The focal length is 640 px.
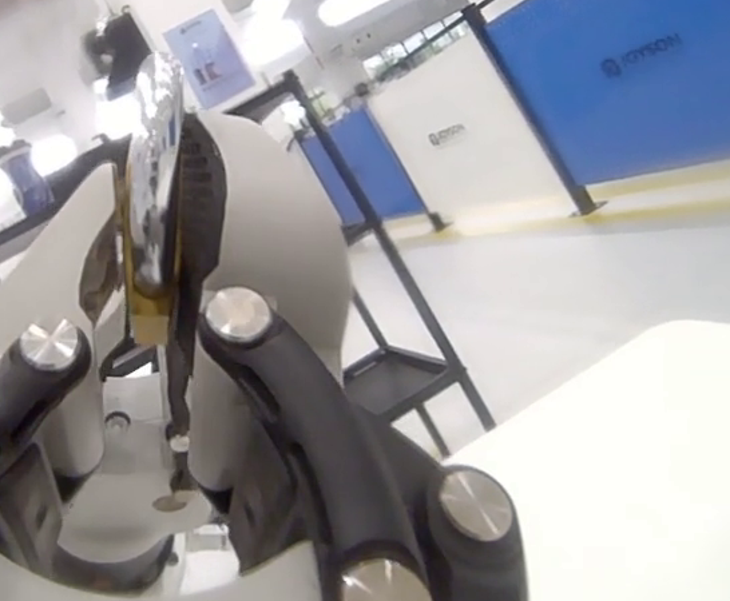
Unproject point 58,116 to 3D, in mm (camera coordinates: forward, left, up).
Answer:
(6764, 3478, 2099)

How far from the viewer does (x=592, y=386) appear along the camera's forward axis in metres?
0.691

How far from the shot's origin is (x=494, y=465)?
2.159 feet

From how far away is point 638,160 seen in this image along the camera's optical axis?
299.2cm

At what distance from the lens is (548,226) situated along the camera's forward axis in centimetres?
343.7

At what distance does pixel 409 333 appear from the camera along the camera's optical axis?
9.277 feet

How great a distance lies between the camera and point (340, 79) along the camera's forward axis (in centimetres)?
765.6

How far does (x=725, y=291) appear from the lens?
2141 millimetres

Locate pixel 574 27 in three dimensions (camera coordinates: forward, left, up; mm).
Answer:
(2766, -858, 1115)

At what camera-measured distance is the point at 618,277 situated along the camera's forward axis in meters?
2.559

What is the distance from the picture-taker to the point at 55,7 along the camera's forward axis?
6080mm

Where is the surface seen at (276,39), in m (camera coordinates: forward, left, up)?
(7.541, 0.970, 3.178)
